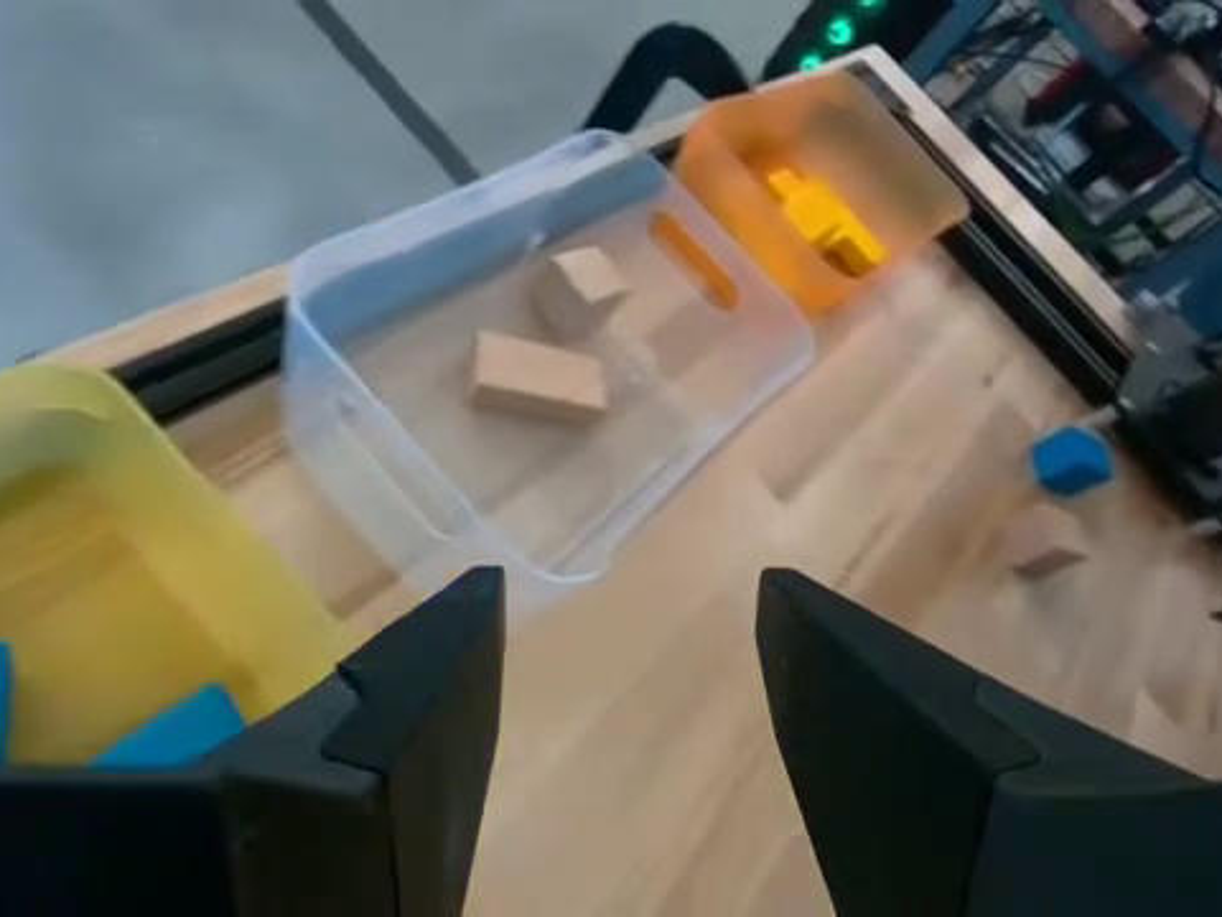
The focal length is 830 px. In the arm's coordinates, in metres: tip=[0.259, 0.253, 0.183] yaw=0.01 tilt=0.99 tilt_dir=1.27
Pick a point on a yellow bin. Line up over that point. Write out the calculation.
Yellow bin: at (59, 546)
Spot straight below the gripper: (345, 833)
Error right in the image ≈ -0.102 m
Error up in the image ≈ 0.077 m
Image right, in the arm's axes = (cos(yaw), sin(yaw)) = (cos(0.01), sin(0.01)) = (1.000, 0.010)
Image up, in the arm's axes = (-sin(yaw), cos(yaw)) = (-0.010, 1.000)
Move = error right * image right + error up * image up = -0.102 * (1.000, 0.010) + 0.077 * (-0.010, 1.000) = (-0.103, 0.076) m
Goal = tip + move = (0.259, 0.253) + (-0.103, 0.076) = (0.156, 0.329) m
Distance to move = sqrt((-0.103)^2 + 0.076^2) = 0.128 m
Lined up before the move (within 0.02 m)? 0.128 >= 0.02, so no
